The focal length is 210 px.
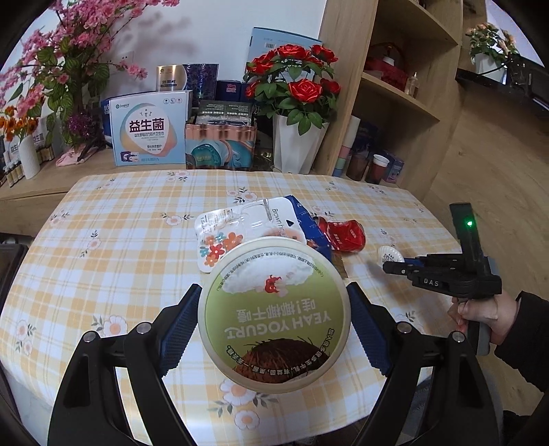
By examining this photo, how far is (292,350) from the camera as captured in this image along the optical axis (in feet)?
0.292

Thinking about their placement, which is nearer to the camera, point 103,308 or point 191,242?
point 103,308

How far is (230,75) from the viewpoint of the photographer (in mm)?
673

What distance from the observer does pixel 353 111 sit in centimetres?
81.7

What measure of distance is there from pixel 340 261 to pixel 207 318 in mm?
273

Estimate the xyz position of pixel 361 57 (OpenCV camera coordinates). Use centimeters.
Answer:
(24.3, -46.7, 39.6)

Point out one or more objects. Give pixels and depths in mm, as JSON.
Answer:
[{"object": "yogurt tub", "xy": [275, 316], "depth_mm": 96}]

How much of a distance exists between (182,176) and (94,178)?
0.943ft

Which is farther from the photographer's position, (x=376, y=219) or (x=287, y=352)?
(x=376, y=219)

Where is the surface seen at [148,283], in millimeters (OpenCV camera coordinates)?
(-180, 80, 259)

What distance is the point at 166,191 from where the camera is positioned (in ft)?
1.427

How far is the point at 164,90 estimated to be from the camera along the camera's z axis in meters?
0.526

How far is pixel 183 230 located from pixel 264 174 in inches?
11.78

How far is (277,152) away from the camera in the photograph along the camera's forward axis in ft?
2.079

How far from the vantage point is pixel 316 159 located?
0.694 metres

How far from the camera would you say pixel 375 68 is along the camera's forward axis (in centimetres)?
58.5

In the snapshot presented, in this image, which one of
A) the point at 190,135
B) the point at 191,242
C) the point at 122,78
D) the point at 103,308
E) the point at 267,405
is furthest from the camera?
the point at 122,78

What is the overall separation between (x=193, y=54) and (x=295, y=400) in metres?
1.026
